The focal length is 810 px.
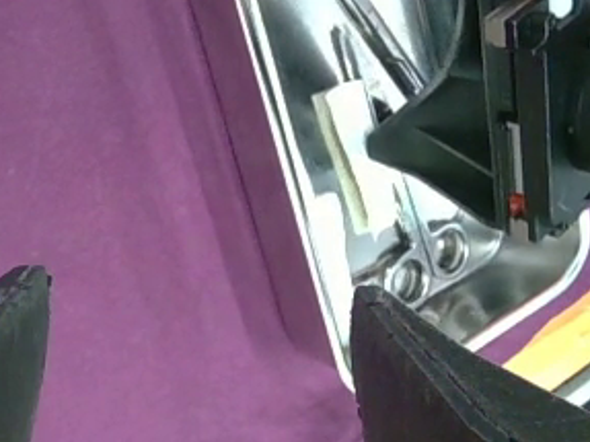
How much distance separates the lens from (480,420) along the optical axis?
8.5cm

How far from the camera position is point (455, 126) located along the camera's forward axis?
31.7cm

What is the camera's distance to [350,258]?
370 mm

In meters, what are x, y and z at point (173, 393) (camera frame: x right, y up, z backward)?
(-0.050, -0.070, -0.325)

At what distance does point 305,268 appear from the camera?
0.309m

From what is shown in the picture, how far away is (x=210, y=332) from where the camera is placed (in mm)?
333

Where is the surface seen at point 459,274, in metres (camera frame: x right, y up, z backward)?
(0.079, -0.026, -0.408)

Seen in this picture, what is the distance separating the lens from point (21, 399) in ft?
0.405

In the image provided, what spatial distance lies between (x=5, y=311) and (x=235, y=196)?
8.67 inches

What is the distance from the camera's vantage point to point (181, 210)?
31.9 centimetres

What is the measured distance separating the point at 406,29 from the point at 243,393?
180 millimetres

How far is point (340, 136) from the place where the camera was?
0.355 meters

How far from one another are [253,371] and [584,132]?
0.165 m

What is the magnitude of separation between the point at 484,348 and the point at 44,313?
30.1 centimetres

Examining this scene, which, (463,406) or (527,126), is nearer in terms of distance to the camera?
(463,406)

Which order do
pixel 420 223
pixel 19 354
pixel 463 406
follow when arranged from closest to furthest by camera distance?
pixel 463 406 < pixel 19 354 < pixel 420 223

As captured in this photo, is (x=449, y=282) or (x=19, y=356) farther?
(x=449, y=282)

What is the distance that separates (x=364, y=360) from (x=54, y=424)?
0.658 ft

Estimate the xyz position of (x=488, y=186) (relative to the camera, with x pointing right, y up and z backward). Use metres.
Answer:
(0.073, 0.014, -0.316)

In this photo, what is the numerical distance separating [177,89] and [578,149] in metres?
0.146

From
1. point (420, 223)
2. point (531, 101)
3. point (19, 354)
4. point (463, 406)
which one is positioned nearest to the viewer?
point (463, 406)

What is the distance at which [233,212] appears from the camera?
0.333 m

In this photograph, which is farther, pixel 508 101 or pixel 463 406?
pixel 508 101
